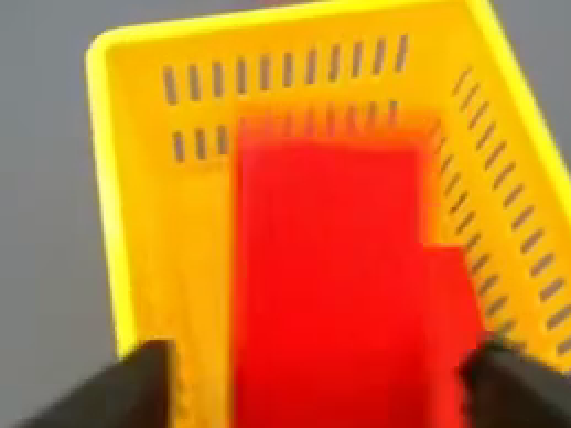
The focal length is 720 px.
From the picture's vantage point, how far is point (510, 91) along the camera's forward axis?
195 mm

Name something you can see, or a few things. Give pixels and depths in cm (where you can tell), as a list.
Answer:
- crimson block (327, 340)
- yellow tray (128, 76): 20.1 cm

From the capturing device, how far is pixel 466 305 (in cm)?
20.9

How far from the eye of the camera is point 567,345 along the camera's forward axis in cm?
18.5

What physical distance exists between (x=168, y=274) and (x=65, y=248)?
0.046 m

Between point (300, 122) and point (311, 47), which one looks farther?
point (300, 122)

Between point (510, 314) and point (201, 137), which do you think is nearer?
point (510, 314)

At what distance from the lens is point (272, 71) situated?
0.696 feet

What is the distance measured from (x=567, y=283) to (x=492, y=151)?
0.046 m

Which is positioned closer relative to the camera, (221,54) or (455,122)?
(221,54)

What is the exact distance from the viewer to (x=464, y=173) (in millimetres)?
220

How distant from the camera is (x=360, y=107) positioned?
22.8 cm

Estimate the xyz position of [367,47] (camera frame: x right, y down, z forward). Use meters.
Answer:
(0.023, -0.048, 0.212)

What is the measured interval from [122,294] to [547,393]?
10.2cm

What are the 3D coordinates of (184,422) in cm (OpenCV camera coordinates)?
(-2.5, 5.1, 17.2)

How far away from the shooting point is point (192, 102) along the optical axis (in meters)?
0.213

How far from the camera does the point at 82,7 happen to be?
282 millimetres
